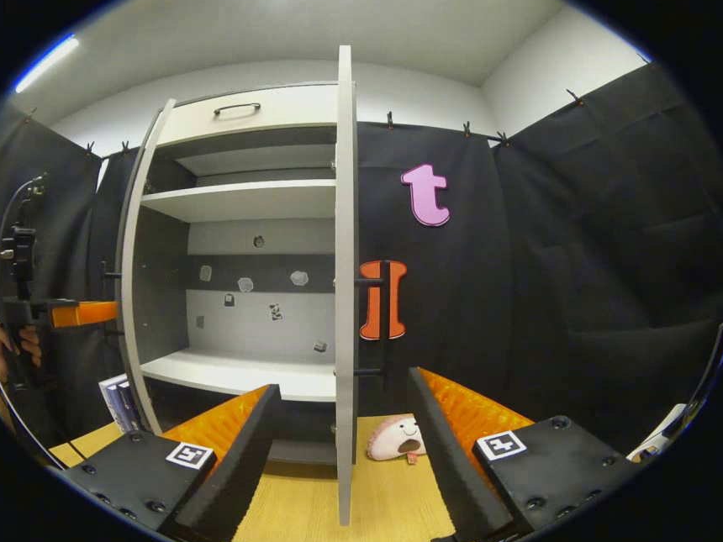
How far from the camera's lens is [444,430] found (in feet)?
0.279

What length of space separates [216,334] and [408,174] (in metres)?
0.960

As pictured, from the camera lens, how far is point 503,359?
961mm

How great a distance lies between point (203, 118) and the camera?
1.580 feet

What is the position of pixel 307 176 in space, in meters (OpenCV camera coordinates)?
(-0.159, -0.320, 0.750)

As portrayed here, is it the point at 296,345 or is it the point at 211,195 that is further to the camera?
the point at 296,345

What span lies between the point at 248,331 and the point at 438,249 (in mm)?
741

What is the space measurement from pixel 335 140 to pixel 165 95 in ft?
6.278

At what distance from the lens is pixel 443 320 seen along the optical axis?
977 mm

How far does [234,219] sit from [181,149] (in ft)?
1.007

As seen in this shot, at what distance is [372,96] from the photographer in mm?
1408

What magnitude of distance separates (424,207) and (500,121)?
1.266 m

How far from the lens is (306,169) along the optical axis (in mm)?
751

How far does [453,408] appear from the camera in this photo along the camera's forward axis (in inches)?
4.04

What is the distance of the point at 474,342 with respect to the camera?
972 millimetres

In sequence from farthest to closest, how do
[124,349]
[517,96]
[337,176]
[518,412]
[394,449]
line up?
[517,96] > [518,412] > [394,449] > [124,349] > [337,176]

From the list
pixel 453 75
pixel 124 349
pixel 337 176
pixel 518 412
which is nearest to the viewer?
pixel 337 176

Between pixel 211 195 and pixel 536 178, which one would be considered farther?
pixel 536 178

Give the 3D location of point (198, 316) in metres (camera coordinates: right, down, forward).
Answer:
(-0.511, 0.166, 0.731)

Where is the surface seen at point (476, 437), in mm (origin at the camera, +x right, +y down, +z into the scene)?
(45, 71, 77)

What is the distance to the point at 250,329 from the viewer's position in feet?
2.438

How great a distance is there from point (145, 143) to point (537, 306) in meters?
1.427

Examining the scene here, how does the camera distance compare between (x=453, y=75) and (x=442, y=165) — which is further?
(x=453, y=75)
